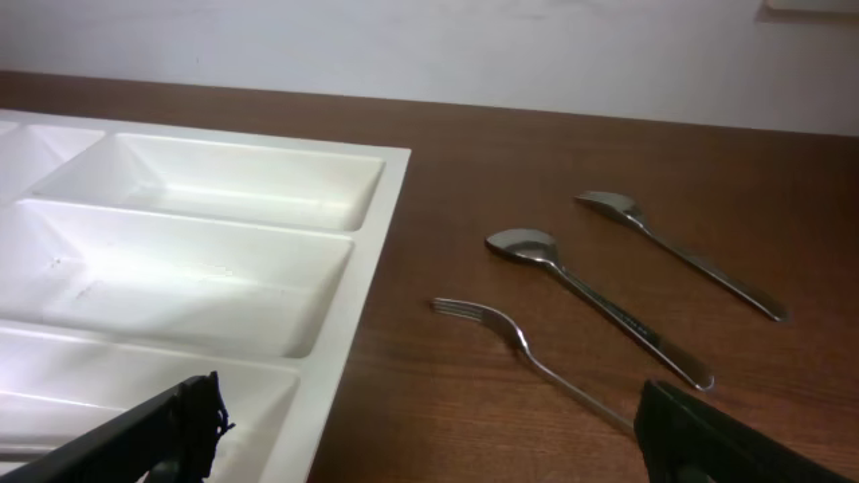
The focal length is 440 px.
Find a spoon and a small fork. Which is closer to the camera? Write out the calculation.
Spoon: at (524, 246), depth ≈ 35.2 cm
Small fork: at (470, 310), depth ≈ 31.1 cm
Comparison: 31.1 < 35.2
Answer: small fork
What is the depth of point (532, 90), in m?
0.571
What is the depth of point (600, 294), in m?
0.327
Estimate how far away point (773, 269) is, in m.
0.358
